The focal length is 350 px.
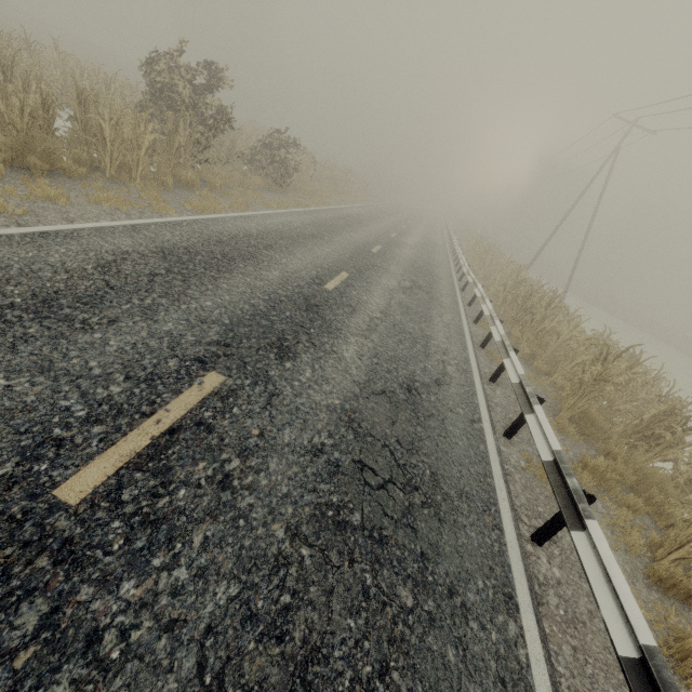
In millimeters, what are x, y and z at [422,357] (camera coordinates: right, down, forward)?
(1463, 218, 6641)

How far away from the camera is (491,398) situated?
6.88 metres

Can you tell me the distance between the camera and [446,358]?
7.18m

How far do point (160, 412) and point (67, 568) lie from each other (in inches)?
51.0

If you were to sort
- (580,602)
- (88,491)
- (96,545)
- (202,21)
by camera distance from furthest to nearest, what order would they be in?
(202,21)
(580,602)
(88,491)
(96,545)

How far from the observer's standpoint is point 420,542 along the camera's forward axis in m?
3.14

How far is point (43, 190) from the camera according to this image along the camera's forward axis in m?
6.20

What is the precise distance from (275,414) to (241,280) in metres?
3.21

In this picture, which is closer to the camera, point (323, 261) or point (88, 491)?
point (88, 491)

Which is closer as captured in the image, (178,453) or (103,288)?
(178,453)

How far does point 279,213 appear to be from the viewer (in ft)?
39.5

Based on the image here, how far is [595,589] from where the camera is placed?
110 inches

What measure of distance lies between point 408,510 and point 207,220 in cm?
779

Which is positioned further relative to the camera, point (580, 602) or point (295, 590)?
point (580, 602)

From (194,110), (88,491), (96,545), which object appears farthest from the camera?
(194,110)

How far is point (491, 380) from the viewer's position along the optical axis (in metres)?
7.60

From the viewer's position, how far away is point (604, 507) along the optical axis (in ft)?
17.6

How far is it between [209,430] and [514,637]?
3075mm

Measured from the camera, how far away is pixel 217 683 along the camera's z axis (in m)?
1.82

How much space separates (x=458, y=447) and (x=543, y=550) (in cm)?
143

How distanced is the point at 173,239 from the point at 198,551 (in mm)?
5766

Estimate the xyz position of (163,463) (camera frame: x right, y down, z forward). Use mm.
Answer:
(-1413, 910, 2684)
